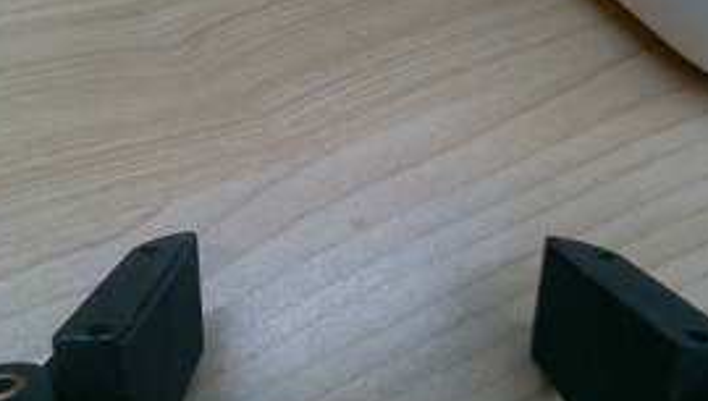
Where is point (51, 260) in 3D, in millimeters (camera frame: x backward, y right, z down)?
(-109, -61, 12)

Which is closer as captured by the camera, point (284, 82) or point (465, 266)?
point (465, 266)

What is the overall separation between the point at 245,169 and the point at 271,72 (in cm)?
3.0

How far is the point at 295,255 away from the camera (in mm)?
114

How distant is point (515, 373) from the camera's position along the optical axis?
104 mm

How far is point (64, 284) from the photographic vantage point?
10.6 cm

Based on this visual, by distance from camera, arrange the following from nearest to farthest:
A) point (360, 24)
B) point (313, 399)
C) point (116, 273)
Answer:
point (116, 273) → point (313, 399) → point (360, 24)

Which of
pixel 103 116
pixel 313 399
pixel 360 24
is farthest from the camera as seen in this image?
pixel 360 24

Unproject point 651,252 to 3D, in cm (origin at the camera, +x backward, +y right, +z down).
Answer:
(-12.1, 6.1, 1.1)

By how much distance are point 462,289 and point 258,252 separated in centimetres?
4.1

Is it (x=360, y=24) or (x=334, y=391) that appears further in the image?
(x=360, y=24)

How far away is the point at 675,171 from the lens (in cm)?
13.4

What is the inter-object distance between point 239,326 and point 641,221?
87mm

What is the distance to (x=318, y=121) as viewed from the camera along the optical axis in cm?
13.4

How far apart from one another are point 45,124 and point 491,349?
10.9 cm

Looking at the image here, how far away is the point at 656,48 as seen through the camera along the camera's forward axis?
0.513 ft

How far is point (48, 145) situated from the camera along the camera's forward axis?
0.124 meters

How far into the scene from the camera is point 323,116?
135 millimetres

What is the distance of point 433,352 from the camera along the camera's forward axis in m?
0.105

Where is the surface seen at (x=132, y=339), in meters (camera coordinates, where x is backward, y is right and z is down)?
(-0.062, -0.025, 0.016)

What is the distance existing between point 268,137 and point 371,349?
54mm
